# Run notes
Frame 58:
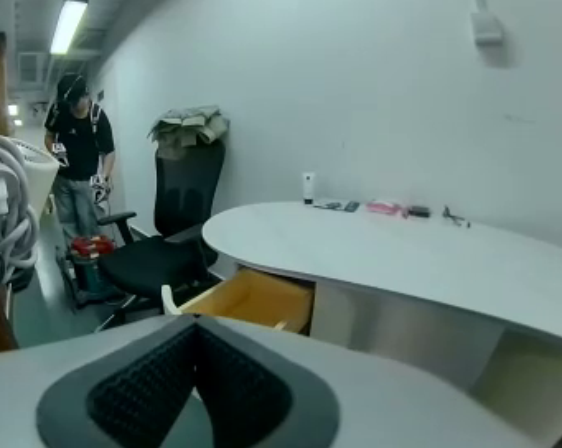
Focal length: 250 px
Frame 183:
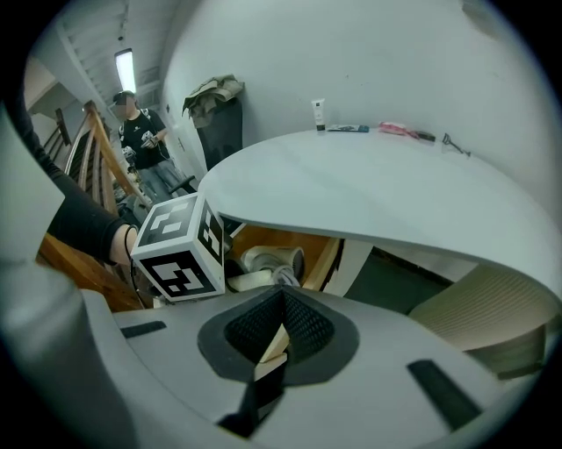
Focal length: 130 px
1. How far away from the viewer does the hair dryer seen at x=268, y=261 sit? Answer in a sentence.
From the lens, the hair dryer seen at x=268, y=261 is about 20.5 centimetres away.
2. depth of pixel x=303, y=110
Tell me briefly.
The depth of pixel x=303, y=110 is 52.4 centimetres.
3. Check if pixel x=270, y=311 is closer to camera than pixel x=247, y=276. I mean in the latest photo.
Yes
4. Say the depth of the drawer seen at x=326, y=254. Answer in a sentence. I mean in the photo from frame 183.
The image puts the drawer seen at x=326, y=254 at a depth of 22.0 centimetres.
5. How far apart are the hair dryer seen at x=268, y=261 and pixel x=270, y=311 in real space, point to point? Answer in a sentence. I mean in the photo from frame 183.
The segment joining the hair dryer seen at x=268, y=261 and pixel x=270, y=311 has a length of 11.8 centimetres.
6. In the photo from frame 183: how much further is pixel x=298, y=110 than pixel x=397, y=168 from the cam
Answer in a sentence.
Behind pixel x=397, y=168, at a greater camera distance, sits pixel x=298, y=110, by 39.0 centimetres.
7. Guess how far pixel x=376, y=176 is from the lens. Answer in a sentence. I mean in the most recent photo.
Relative to the camera, pixel x=376, y=176 sits at a depth of 13.8 centimetres.
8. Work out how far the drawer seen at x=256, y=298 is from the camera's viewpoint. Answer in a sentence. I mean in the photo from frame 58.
Looking through the camera, the drawer seen at x=256, y=298 is about 74.1 centimetres away.
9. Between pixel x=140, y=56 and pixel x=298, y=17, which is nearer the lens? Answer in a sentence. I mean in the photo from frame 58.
When pixel x=298, y=17 and pixel x=140, y=56 are compared by distance to the camera, the closer is pixel x=298, y=17.
